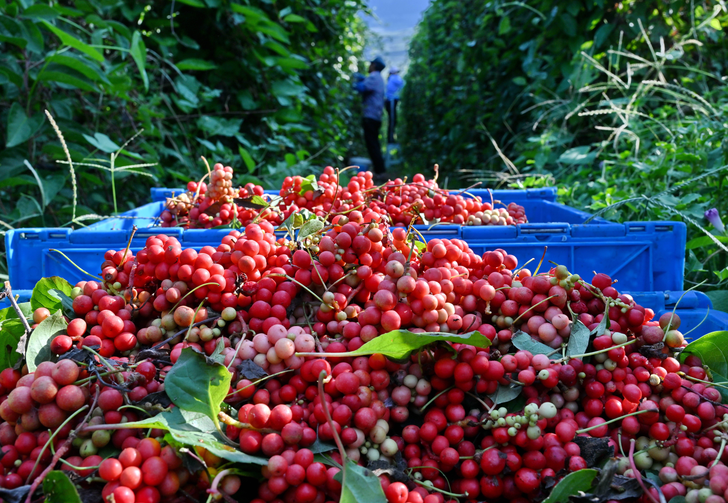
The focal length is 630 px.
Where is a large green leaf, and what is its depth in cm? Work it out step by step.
Location: (412, 343)
Edges: (327, 354), (484, 336)
Span in the image = √((484 − 327)² + (354 − 336)²) = 158 px
Real span ≈ 6.9 cm
Depth = focal length × real span ÷ span in the image = 630 × 6.9 ÷ 158 = 27.5 cm
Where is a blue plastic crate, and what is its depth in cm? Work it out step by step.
Location: (525, 243)
Edges: (5, 238), (683, 243)
Span in the image = √((683 − 5)² + (243 − 238)²) = 678 px
Real span ≈ 46.3 cm
Depth = focal length × real span ÷ span in the image = 630 × 46.3 ÷ 678 = 43.0 cm
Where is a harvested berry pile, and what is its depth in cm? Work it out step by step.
Location: (332, 201)
Edges: (169, 201), (524, 209)
Span in the image = √((524 − 169)² + (209 − 201)²) = 355 px
Real span ≈ 27.0 cm
Depth = focal length × real span ÷ span in the image = 630 × 27.0 ÷ 355 = 47.9 cm
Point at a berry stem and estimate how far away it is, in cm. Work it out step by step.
Location: (331, 426)
Edges: (320, 372), (344, 484)
Span in the image = √((344 − 320)² + (484 − 372)²) = 115 px
Real span ≈ 4.6 cm
Depth = focal length × real span ÷ span in the image = 630 × 4.6 ÷ 115 = 25.2 cm
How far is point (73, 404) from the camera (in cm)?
26.3
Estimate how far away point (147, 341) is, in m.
0.305
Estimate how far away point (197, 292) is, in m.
0.309
